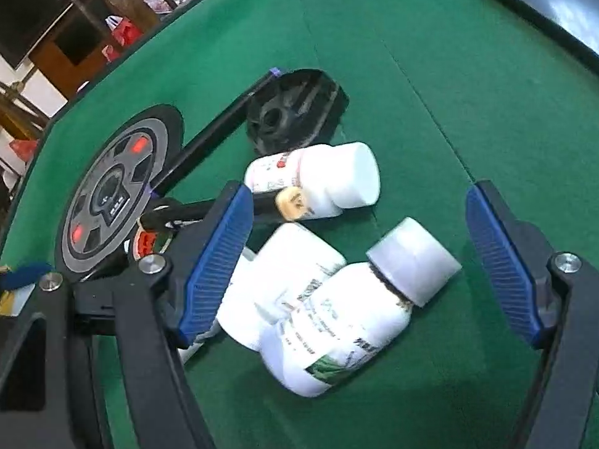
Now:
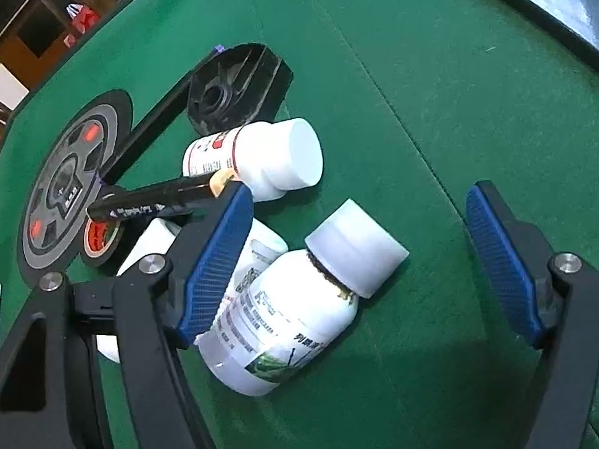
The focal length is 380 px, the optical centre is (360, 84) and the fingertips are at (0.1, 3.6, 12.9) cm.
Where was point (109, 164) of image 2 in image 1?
[161, 176]
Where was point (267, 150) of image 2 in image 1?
[329, 171]
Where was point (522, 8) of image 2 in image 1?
[563, 41]
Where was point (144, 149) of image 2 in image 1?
[197, 164]
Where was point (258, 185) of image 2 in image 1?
[319, 203]
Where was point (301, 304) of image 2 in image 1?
[363, 311]
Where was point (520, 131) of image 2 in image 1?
[565, 159]
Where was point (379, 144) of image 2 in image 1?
[433, 167]
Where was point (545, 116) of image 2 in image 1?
[587, 146]
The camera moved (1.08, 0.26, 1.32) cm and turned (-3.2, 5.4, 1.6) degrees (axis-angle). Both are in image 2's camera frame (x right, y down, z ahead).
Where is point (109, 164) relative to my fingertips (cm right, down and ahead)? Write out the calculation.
Same point in image 1: (161, 176)
Lens distortion: too large to triangulate
Depth: about 23.5 cm
Right of the camera: about -18.8 cm
Down from the camera: about 6.0 cm
Offset = (right, down, depth) - fingertips = (-18.8, 6.0, 23.5) - (0.1, 3.6, 12.9) = (-18.9, 2.4, 10.6) cm
Would closing now pinch that exact spot? no
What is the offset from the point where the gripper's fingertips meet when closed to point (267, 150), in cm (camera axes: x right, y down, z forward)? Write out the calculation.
Same point in image 1: (329, 171)
Lens distortion: too large to triangulate
Depth: about 14.7 cm
Right of the camera = (x - centre x) * depth / focal length = (267 - 360) * 14.7 / 380 = -3.6 cm
Down from the camera = (y - centre y) * depth / focal length = (150 - 84) * 14.7 / 380 = 2.6 cm
Offset = (right, down, depth) - fingertips = (-3.6, 2.6, 14.7) - (0.1, 3.6, 12.9) = (-3.7, -1.0, 1.8) cm
Would closing now pinch that exact spot? no
